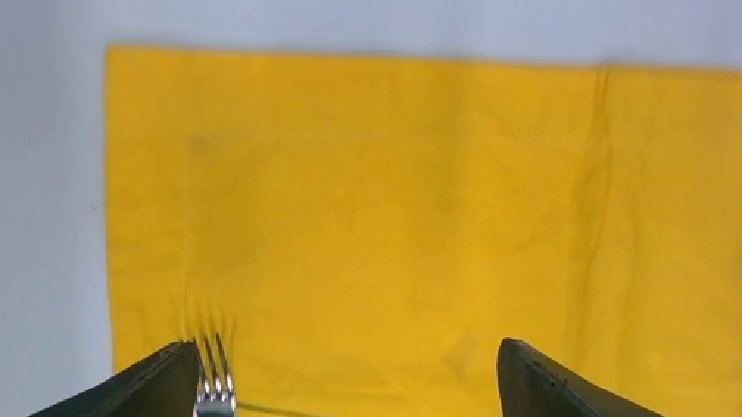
TCP to the fork along tool axis: 3.1 inches.
lateral move to align with the fork: Left by 3.0 inches.
